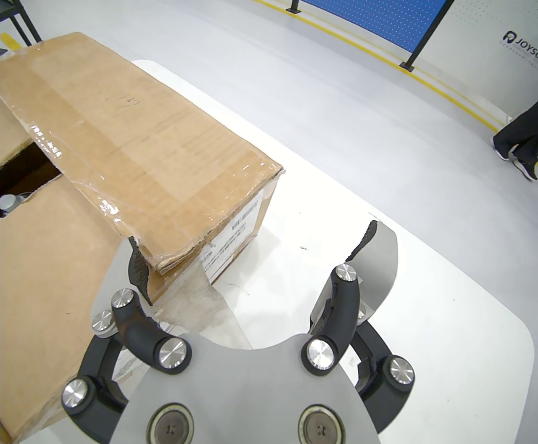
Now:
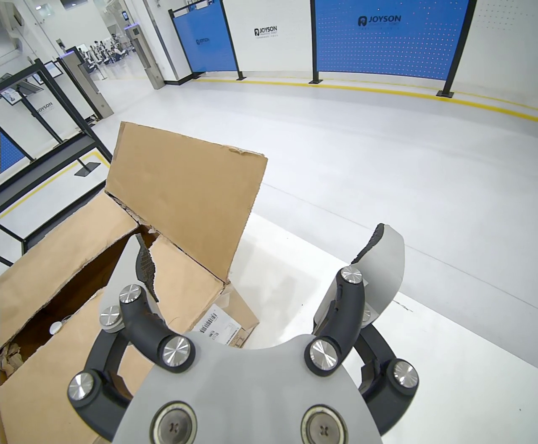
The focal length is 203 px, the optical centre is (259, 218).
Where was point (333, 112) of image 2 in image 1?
[305, 52]
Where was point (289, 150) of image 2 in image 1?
[254, 81]
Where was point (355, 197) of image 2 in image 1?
[313, 145]
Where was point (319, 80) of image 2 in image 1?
[297, 10]
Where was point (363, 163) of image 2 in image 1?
[325, 113]
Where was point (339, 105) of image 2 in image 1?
[312, 46]
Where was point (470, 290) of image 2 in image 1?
hidden
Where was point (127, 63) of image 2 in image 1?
out of view
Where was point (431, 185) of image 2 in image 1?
[376, 147]
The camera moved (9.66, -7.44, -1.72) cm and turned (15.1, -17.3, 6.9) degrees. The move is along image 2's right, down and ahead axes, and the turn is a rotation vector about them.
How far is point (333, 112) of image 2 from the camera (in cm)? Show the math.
Match in image 1: (305, 52)
Lens distortion: too large to triangulate
Depth by eye ≈ 200.8 cm
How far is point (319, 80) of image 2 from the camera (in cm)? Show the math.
Match in image 1: (297, 10)
Lens distortion: too large to triangulate
Depth by eye ≈ 263.8 cm
